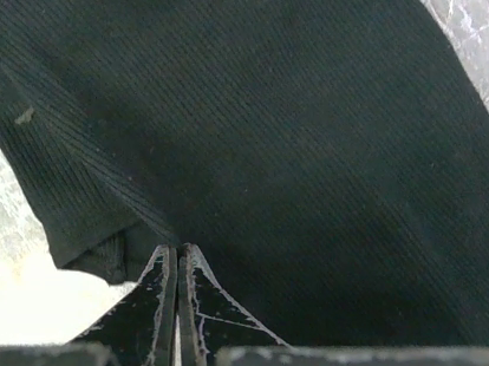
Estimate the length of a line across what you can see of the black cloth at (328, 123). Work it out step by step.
True size: about 13.5 cm
Edges: (113, 264), (449, 44)
Size in pixels = sqrt((449 - 113)^2 + (264 - 44)^2) = 402 px
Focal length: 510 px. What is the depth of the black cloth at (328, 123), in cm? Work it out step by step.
Depth = focal length * true size / size in pixels = 510 * 13.5 / 402 = 17.1 cm
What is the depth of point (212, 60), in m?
0.16
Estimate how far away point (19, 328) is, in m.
0.19
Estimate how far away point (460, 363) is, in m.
0.03
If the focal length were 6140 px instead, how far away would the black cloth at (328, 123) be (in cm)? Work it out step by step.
Depth = focal length * true size / size in pixels = 6140 * 13.5 / 402 = 206.2 cm
